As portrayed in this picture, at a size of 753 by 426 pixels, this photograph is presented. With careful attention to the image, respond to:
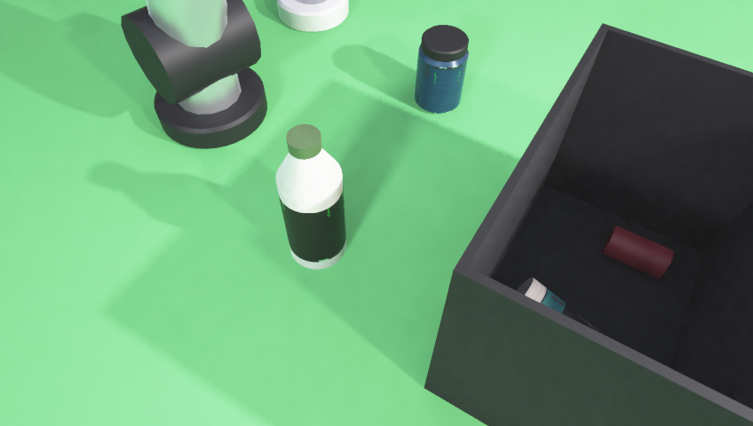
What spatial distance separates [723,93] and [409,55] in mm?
438

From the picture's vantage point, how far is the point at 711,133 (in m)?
0.501

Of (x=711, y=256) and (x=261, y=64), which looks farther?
(x=261, y=64)

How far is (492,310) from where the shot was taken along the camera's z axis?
0.345 m

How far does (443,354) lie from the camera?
435 mm

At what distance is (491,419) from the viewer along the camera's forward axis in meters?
0.478

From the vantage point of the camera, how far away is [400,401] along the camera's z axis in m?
0.506

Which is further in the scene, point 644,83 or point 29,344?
point 29,344

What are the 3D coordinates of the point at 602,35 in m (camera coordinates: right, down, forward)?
(0.199, -0.156, 0.479)

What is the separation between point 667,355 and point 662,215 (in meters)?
0.154

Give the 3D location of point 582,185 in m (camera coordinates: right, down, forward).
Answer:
(0.238, -0.031, 0.628)

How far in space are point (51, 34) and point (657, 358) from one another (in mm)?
918

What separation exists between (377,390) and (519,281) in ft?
0.620

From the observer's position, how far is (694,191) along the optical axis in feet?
1.816

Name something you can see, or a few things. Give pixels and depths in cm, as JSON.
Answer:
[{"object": "cylinder", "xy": [638, 252], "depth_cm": 56.8}, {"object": "jar", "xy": [441, 68], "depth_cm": 66.6}]

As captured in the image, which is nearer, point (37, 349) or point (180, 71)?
point (37, 349)

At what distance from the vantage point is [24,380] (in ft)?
1.685

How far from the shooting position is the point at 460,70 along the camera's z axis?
67.7 cm
